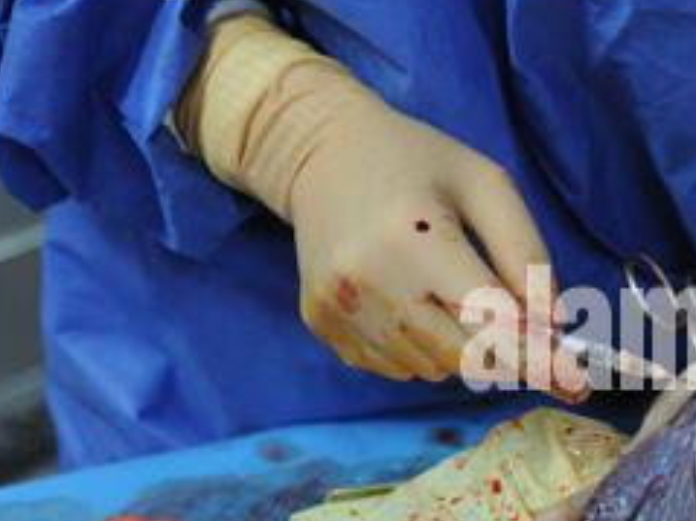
Work out whether the spot at pixel (100, 347) or the beige latex glove at (371, 208) is the more distant one. The spot at pixel (100, 347).
For this image, determine the depth of the spot at pixel (219, 7). In cm, please. 120 centimetres.
Estimate the distance from the camera to the spot at pixel (33, 507). In cm, please. 122 centimetres.
For the log: distance between the spot at pixel (33, 507) and the beige latex glove at (371, 208)? In cm, please. 24 centimetres.
How far off is the spot at pixel (219, 7) from the spot at pixel (100, 347)? In cm, please. 20 centimetres.
